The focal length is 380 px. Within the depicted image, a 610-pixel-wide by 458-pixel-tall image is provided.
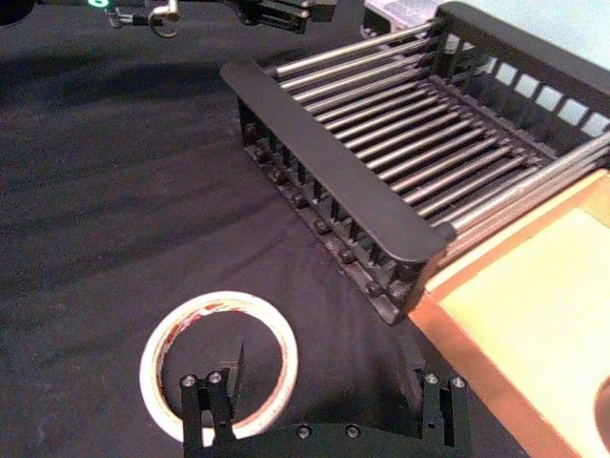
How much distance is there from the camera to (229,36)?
50.6 cm

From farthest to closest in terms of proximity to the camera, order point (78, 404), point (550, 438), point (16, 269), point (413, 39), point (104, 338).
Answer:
point (413, 39)
point (16, 269)
point (104, 338)
point (78, 404)
point (550, 438)

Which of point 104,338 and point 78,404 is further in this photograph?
point 104,338

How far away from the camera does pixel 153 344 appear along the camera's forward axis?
23.0 centimetres

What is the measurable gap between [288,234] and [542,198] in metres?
0.187

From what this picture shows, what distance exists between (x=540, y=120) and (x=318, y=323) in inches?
10.89

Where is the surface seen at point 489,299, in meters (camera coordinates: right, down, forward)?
(0.129, 0.046, 0.264)

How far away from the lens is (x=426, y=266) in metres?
0.195

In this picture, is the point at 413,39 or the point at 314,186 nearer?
the point at 314,186

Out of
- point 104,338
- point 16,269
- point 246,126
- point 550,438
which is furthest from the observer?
point 246,126

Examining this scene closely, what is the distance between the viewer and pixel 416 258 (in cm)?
17.9

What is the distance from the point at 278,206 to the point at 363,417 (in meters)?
0.173

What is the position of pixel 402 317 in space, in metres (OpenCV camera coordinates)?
(0.062, 0.054, 0.246)

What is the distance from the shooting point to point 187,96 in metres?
0.413

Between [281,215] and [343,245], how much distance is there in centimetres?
6.2

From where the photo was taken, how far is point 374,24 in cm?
48.6

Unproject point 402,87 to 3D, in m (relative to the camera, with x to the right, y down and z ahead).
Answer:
(0.104, -0.161, 0.407)

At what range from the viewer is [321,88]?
347 mm

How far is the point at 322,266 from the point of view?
0.917 ft

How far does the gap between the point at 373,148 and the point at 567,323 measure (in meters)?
0.203

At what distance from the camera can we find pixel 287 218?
0.308 metres

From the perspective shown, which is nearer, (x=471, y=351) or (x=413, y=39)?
(x=471, y=351)

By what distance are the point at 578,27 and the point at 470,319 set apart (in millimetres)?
330
